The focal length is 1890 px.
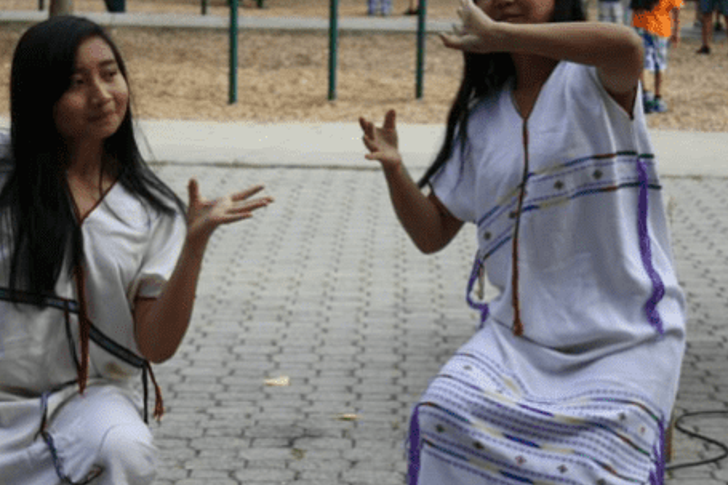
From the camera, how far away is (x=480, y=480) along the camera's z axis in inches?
171

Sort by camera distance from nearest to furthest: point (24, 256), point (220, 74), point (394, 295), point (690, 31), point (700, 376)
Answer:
point (24, 256), point (700, 376), point (394, 295), point (220, 74), point (690, 31)

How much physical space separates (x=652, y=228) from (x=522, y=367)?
45 centimetres

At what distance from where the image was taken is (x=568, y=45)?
4138 mm

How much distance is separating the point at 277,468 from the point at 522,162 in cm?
171

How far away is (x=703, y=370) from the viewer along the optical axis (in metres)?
7.35

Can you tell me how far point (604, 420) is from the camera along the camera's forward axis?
427 cm

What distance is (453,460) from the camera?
4.36 meters

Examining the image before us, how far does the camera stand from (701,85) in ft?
61.1

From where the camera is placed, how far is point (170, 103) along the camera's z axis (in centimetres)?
1610

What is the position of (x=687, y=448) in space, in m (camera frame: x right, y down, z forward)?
(1.05, 0.67, 6.15)

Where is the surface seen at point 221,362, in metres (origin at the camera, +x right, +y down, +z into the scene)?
(-0.55, 0.46, 7.30)

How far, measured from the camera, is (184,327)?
426 cm

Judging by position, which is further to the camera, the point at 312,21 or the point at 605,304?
the point at 312,21

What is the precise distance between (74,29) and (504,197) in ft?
3.56

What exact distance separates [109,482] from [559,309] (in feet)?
3.65

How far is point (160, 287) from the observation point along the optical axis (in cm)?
435

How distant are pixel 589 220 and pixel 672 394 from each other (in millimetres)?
461

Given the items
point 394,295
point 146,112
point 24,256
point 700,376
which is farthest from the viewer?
point 146,112

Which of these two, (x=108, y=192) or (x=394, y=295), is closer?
(x=108, y=192)

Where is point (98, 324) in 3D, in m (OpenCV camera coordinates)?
(-0.62, 0.19, 4.39)

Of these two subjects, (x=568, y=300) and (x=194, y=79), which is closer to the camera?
(x=568, y=300)

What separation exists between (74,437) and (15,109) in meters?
0.78
